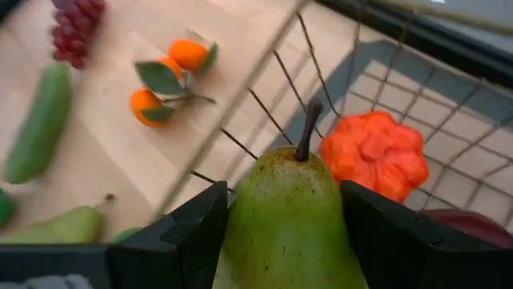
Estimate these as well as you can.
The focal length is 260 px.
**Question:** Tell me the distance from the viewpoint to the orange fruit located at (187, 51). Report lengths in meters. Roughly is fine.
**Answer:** About 0.28 m

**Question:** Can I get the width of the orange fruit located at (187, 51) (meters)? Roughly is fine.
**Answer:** About 0.04 m

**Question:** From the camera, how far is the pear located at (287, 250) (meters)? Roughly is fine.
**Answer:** About 0.08 m

